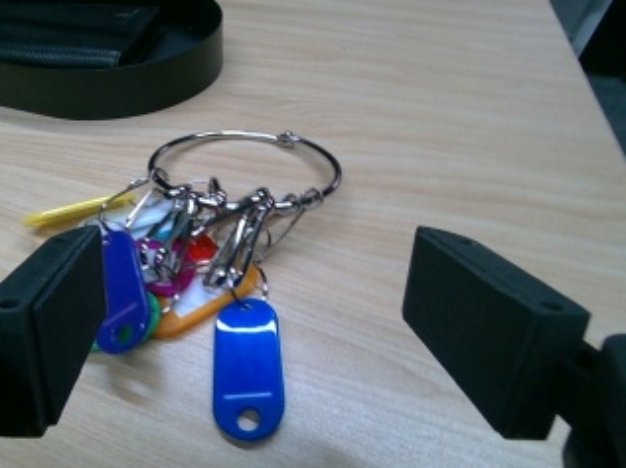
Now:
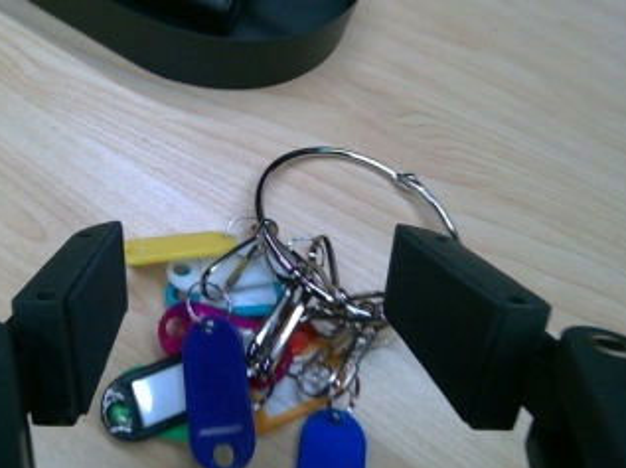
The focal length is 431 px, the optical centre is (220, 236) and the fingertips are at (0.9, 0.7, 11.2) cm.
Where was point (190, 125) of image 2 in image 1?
[98, 142]
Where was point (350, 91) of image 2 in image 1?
[232, 100]
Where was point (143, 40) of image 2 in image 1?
[51, 90]
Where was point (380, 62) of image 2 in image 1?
[255, 80]
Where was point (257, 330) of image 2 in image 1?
[159, 248]
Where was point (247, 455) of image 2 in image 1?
[145, 328]
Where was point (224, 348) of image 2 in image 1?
[119, 249]
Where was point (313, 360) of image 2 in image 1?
[214, 262]
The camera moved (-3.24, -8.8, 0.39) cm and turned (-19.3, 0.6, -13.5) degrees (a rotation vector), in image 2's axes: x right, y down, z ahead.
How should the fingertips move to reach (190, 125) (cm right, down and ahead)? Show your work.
Match in image 1: (98, 142)
Lens distortion: small
Corrected for the turn = (98, 142) rotated by (19.3, -0.6, 13.5) degrees = (122, -62)
Shift in y = -62 - 125 = -187 px
Pixels from centre = -62 - 236 = -298 px
Depth = (focal length * move down - pixels from centre * move ahead) / shift = (431 * (-8.8) - (-298) * 0.39) / (-187) = (-3792.8 - (-116.22)) / (-187) = -3676.58 / (-187) = 19.7 cm
Right of the camera = (x - centre x) * depth / focal length = (190 - 220) * 19.7 / 431 = -1.4 cm
Down from the camera = (y - centre y) * depth / focal length = (125 - 236) * 19.7 / 431 = -5.1 cm
Offset = (right, down, depth) - fingertips = (-1.4, -5.1, 19.7) - (0.9, 0.7, 11.2) = (-2.3, -5.8, 8.5) cm
Between the fingers? no
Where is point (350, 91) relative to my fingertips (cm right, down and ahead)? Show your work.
Match in image 1: (232, 100)
Lens distortion: small
Corrected for the turn = (232, 100) rotated by (19.3, -0.6, 13.5) degrees = (286, -77)
Shift in y = -77 - 91 = -168 px
Pixels from centre = -77 - 236 = -313 px
Depth = (focal length * move down - pixels from centre * move ahead) / shift = (431 * (-8.8) - (-313) * 0.39) / (-168) = (-3792.8 - (-122.07)) / (-168) = -3670.73 / (-168) = 21.8 cm
Right of the camera = (x - centre x) * depth / focal length = (350 - 220) * 21.8 / 431 = 6.6 cm
Down from the camera = (y - centre y) * depth / focal length = (91 - 236) * 21.8 / 431 = -7.3 cm
Offset = (right, down, depth) - fingertips = (6.6, -7.3, 21.8) - (0.9, 0.7, 11.2) = (5.7, -8.0, 10.6) cm
Between the fingers? no
